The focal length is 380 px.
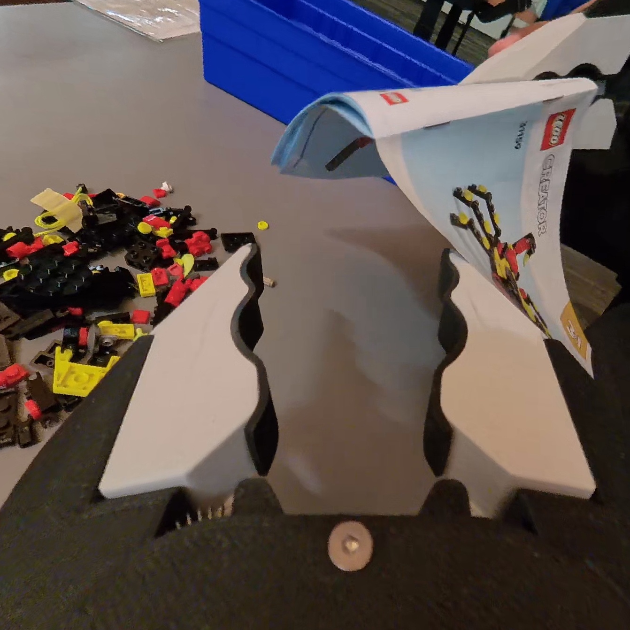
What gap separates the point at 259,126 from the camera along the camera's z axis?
1.347ft

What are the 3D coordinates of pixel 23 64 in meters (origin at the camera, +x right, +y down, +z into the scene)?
(-0.261, -0.231, 0.362)

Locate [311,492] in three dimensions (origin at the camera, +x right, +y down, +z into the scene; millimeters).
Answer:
(1, 88, 199)

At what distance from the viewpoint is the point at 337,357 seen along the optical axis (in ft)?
0.83

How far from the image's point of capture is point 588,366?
19.3 cm

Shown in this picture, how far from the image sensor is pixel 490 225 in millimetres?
143

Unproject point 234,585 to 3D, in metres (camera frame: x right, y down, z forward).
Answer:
(-0.009, 0.033, 0.051)

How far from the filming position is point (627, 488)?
0.188 ft

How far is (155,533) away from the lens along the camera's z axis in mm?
60

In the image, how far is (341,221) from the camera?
0.34 meters

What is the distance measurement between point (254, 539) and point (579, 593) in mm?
41

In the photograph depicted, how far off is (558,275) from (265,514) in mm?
172

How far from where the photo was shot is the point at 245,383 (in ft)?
0.27

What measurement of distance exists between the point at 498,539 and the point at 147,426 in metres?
0.06

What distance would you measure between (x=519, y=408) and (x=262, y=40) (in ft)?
1.41

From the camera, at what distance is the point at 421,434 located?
0.23m
